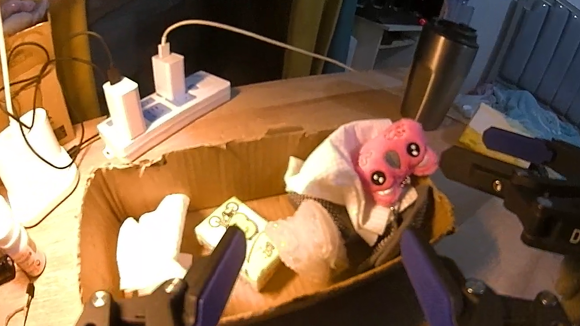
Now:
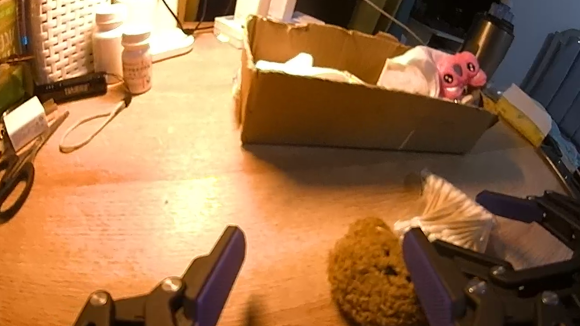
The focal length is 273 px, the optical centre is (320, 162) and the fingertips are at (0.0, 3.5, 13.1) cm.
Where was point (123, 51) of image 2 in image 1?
[4, 248]
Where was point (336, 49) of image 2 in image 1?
[212, 172]
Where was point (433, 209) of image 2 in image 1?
out of view
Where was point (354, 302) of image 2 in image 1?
out of view
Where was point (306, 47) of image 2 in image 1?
[173, 181]
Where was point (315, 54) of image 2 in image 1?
[187, 188]
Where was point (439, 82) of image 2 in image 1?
[364, 190]
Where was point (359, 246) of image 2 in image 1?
out of view
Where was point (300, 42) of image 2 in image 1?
[163, 178]
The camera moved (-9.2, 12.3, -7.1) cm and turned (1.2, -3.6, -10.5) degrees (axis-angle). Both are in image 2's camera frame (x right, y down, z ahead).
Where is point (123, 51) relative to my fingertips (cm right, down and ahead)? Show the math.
Same point in image 1: (4, 248)
Lens distortion: too large to triangulate
Depth ≈ 17.9 cm
Right of the camera ≈ -17.4 cm
Down from the camera ≈ -9.8 cm
Offset = (right, down, depth) − fingertips = (-17.4, -9.8, 17.9) − (0.0, 3.5, 13.1) = (-17.4, -13.3, 4.8) cm
Between the fingers? no
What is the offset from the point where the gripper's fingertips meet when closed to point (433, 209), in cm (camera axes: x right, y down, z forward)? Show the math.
Same point in image 1: out of view, so can't triangulate
Depth ≈ 18.7 cm
Right of the camera ≈ 8.3 cm
Down from the camera ≈ 3.5 cm
Offset = (right, down, depth) − fingertips = (8.3, 3.5, 18.7) − (0.0, 3.5, 13.1) = (8.3, 0.0, 5.6) cm
Between the fingers? no
